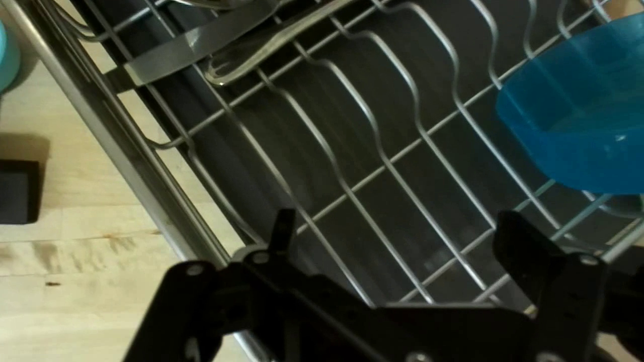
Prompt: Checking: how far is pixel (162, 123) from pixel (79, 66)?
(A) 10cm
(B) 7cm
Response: (B) 7cm

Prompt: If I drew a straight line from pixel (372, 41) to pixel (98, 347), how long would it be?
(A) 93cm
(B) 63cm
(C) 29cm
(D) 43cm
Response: (C) 29cm

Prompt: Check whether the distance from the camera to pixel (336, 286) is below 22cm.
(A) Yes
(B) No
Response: (A) Yes

